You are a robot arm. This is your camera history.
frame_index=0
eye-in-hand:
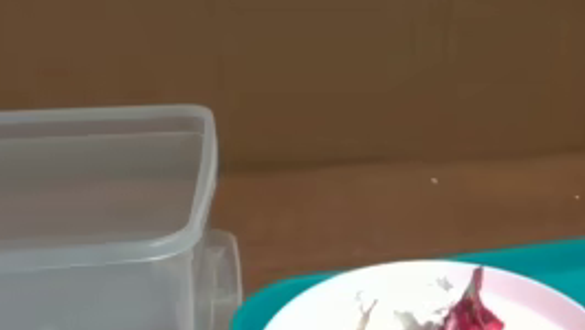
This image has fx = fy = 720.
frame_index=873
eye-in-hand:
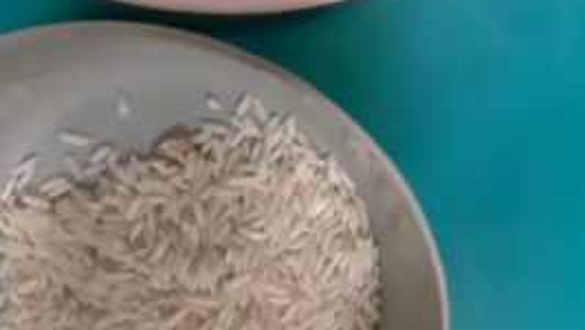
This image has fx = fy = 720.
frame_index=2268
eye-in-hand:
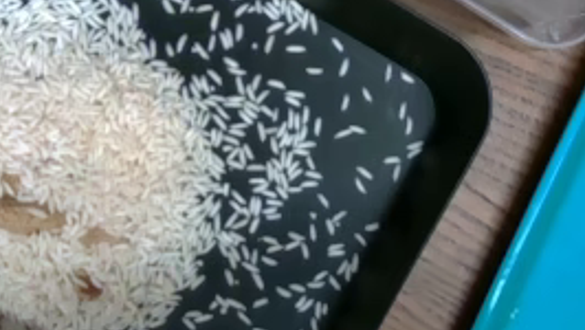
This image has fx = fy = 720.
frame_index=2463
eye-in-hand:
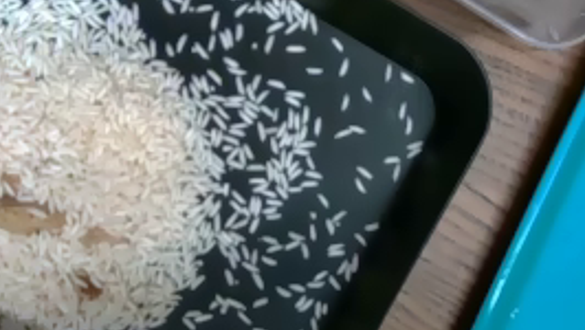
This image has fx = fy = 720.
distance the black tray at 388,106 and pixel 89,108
0.107 m
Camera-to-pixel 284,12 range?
0.268 m
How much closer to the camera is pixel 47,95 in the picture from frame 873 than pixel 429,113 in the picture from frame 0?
0.455 m
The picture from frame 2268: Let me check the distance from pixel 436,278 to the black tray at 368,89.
0.077 m
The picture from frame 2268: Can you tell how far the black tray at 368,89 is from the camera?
0.269 m
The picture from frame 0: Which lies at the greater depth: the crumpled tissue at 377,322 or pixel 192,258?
The crumpled tissue at 377,322
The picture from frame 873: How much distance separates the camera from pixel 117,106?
0.170 m
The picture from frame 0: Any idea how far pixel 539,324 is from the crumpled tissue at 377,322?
0.095 m
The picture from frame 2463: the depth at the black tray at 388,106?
0.269 m
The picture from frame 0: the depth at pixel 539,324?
0.380 m
